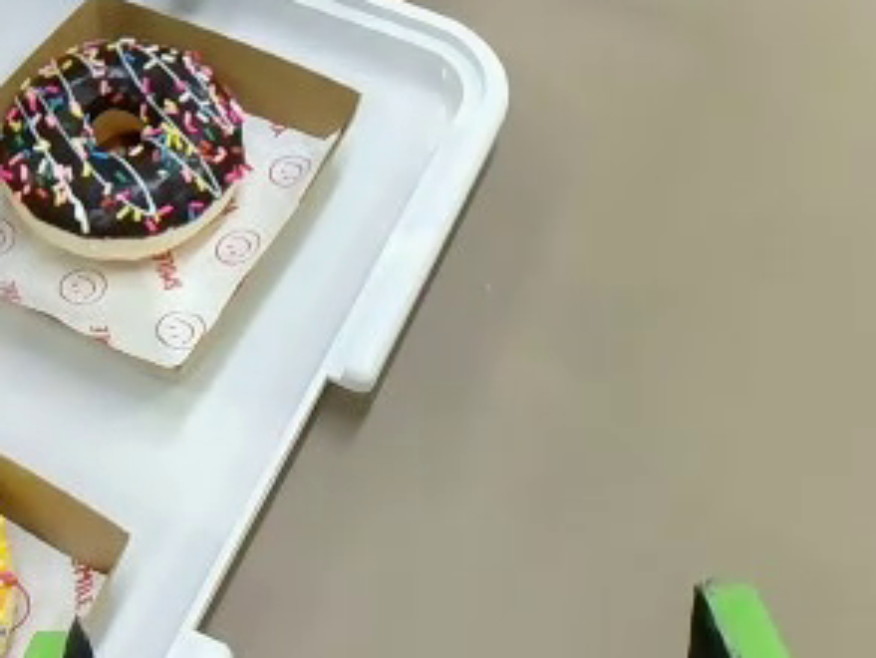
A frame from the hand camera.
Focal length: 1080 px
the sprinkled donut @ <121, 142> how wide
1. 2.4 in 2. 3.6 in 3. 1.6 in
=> 2.
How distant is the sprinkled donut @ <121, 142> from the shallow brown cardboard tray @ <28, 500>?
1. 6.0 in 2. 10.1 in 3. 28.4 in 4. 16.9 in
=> 1.
